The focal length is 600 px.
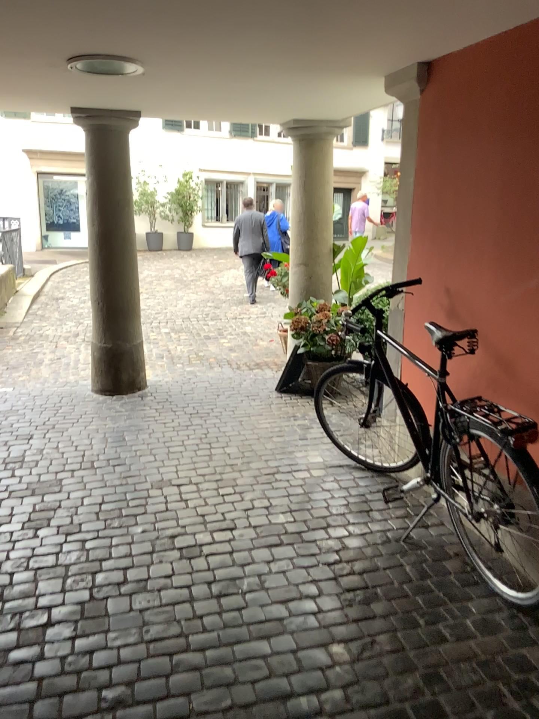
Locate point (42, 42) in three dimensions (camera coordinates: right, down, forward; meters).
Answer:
(-0.97, -1.32, 2.55)

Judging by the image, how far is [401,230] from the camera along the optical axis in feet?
10.8

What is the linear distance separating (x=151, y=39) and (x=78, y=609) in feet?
7.49

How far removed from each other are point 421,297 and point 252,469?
1.35m

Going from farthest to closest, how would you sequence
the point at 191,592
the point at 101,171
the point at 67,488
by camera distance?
the point at 101,171 → the point at 67,488 → the point at 191,592

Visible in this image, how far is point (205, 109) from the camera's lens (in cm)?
400

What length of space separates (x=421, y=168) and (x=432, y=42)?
65cm

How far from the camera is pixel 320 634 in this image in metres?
2.06

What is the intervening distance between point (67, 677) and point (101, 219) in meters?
3.44

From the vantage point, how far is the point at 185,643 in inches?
79.4

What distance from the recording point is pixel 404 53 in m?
2.71

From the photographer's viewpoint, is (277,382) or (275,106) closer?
(275,106)

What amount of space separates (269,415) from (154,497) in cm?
145

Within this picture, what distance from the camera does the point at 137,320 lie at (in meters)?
4.91

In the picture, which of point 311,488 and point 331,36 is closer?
point 331,36

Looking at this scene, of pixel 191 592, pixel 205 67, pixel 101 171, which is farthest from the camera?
pixel 101 171

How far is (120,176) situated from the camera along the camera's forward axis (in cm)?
453

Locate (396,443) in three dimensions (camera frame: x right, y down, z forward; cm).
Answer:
(76, 55, 356)

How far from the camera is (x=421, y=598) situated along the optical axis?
2268 millimetres

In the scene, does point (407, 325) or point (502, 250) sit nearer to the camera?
point (502, 250)

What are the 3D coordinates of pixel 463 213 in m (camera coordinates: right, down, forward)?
(0.89, -0.63, 2.71)

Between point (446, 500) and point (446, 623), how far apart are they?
1.81ft

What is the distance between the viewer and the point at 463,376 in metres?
2.73
